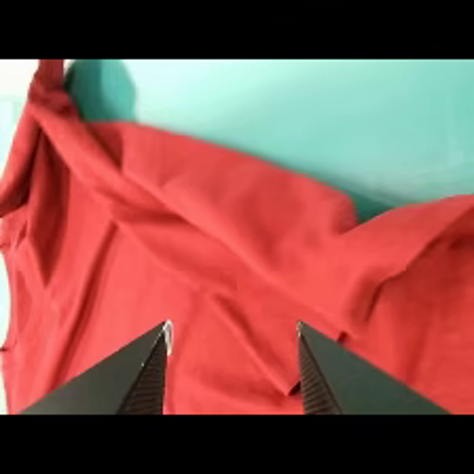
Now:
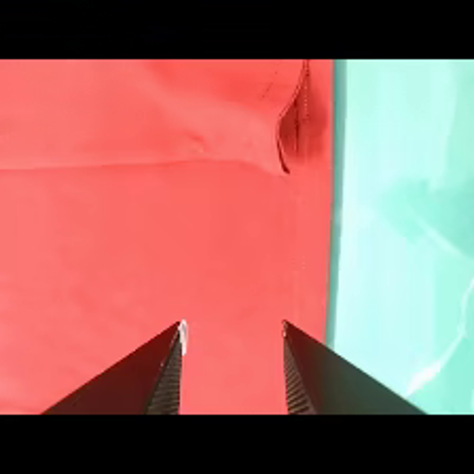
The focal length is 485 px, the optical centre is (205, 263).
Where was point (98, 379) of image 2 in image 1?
on the gripper
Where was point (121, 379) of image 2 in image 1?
on the gripper
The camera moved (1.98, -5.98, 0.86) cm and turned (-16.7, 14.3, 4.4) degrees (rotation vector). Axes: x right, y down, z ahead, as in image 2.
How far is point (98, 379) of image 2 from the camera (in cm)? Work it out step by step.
In image 1: it moves with the camera, so can't triangulate
Depth ≈ 12.1 cm
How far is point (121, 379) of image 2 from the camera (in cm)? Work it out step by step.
In image 1: it moves with the camera, so can't triangulate
Depth ≈ 12.0 cm
